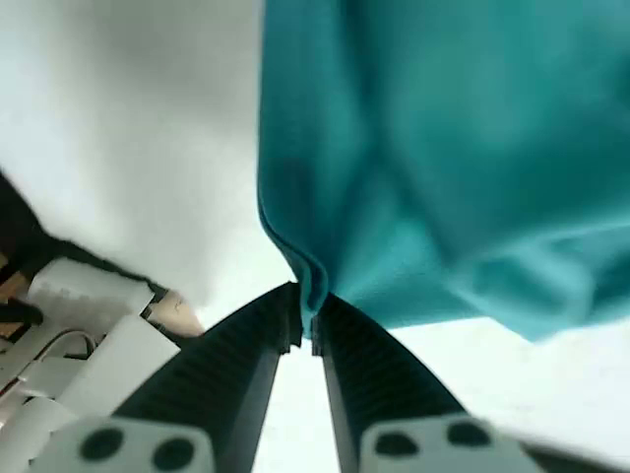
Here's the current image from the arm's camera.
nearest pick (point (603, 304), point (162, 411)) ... point (162, 411)
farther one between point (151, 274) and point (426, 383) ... point (151, 274)
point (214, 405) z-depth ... 8.5 cm
